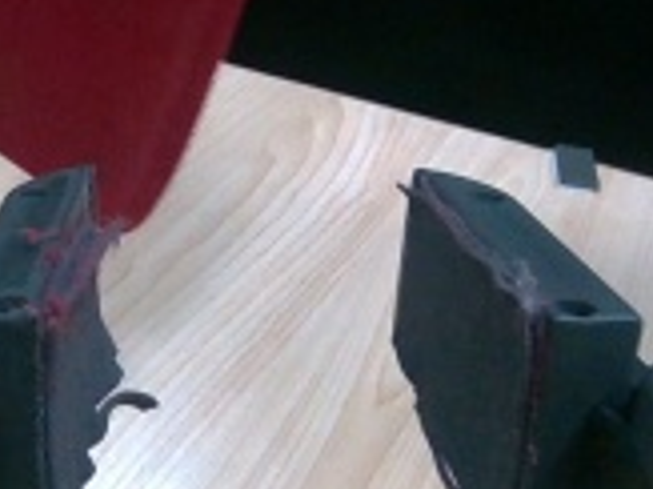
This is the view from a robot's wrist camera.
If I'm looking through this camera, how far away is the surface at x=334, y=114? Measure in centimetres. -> 54.2 centimetres
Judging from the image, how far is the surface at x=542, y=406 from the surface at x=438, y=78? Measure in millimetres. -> 1291 millimetres
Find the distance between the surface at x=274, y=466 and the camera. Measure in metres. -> 0.312 metres
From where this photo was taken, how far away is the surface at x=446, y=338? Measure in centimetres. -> 9.8 centimetres
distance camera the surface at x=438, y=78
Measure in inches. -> 52.6 inches
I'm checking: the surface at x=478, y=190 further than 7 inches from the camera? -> no
